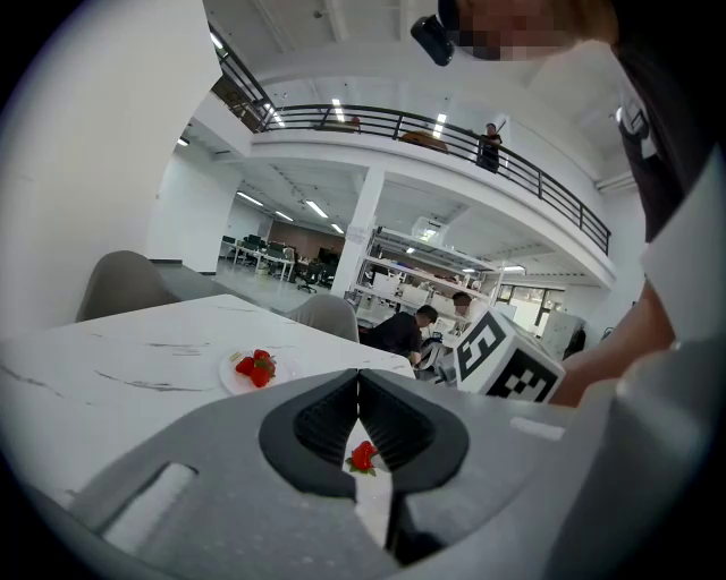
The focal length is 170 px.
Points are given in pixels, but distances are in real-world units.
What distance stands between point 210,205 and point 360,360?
191.41 inches

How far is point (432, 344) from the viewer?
6.885ft

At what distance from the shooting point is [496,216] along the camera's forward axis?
208.9 centimetres

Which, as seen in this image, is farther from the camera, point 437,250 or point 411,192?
point 411,192

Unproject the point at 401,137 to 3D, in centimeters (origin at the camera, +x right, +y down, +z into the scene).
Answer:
(64.0, -239.1, 217.1)

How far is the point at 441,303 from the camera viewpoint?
2.223m

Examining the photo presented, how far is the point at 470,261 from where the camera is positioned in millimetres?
2122

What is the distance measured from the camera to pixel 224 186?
10.402 ft

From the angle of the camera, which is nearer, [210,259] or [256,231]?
[210,259]

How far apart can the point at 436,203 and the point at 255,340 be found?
355.3cm

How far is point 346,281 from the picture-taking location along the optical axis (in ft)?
7.276

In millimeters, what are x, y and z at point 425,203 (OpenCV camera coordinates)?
(1291, -1678, 3076)

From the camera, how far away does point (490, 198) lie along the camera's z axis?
1.892 meters

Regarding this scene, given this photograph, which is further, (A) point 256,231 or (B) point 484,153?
(A) point 256,231

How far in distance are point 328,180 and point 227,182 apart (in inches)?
103.14

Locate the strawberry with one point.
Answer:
[363, 457]

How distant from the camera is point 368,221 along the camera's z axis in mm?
2131

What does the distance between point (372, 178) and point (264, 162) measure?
209.2cm
